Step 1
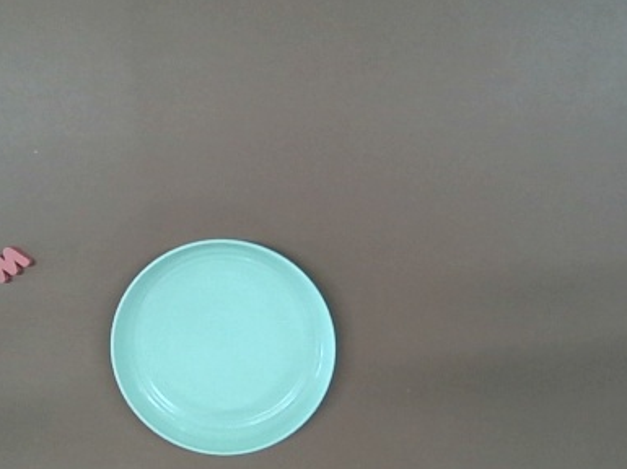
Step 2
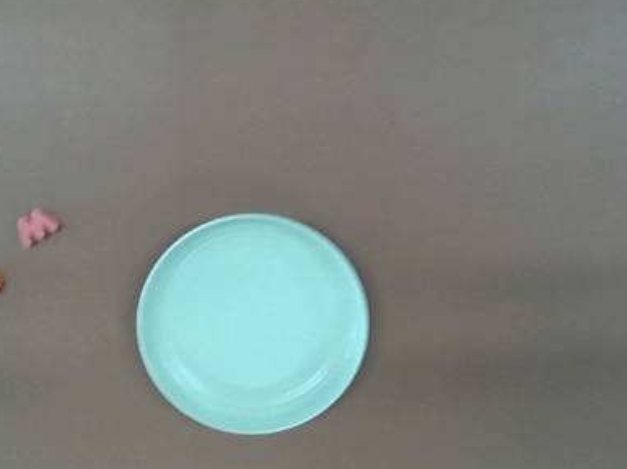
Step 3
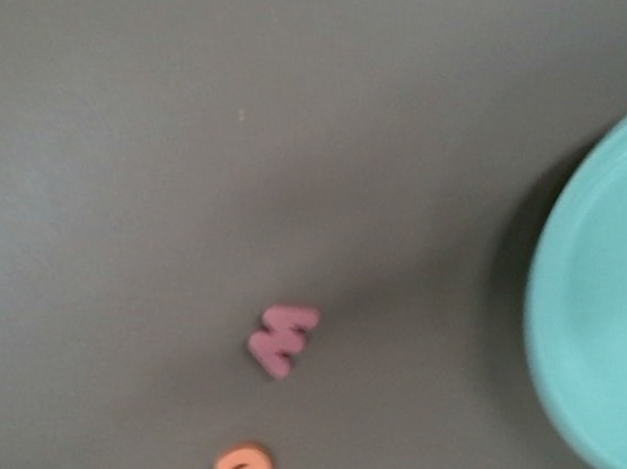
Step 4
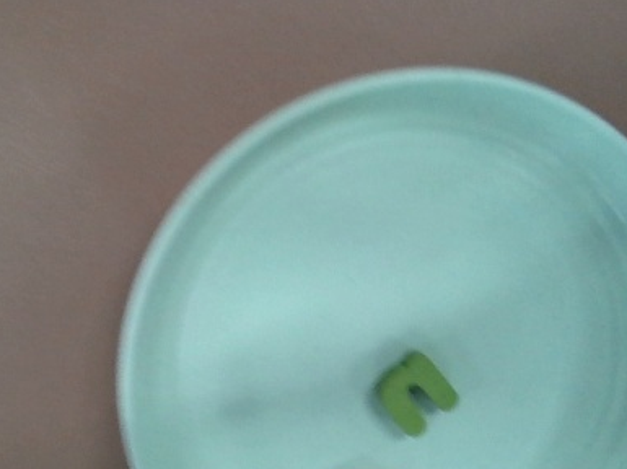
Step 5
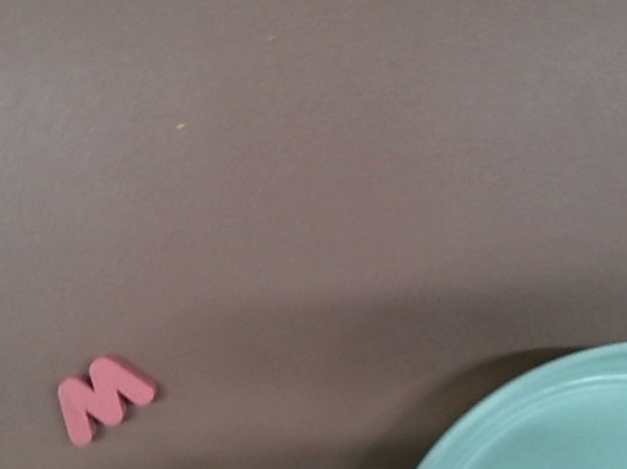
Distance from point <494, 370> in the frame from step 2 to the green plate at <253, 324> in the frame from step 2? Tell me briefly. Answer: Estimated: 22.1 cm.
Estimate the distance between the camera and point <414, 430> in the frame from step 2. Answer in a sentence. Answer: I'd say 58.2 cm.
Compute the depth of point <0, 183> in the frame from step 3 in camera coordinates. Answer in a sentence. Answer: Its depth is about 27.4 cm.
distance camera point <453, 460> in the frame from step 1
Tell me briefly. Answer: Around 59.1 cm.
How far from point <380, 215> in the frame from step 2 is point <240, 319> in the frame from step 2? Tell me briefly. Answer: Around 15.2 cm, point to point.
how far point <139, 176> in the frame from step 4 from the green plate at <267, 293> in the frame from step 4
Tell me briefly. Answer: Somewhere around 5.9 cm.
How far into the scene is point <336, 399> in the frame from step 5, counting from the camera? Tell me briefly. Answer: Close to 23.6 cm.
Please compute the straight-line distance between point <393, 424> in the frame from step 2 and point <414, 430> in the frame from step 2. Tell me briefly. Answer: Approximately 2.1 cm.
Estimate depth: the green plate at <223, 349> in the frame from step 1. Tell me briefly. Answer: Roughly 56.4 cm.
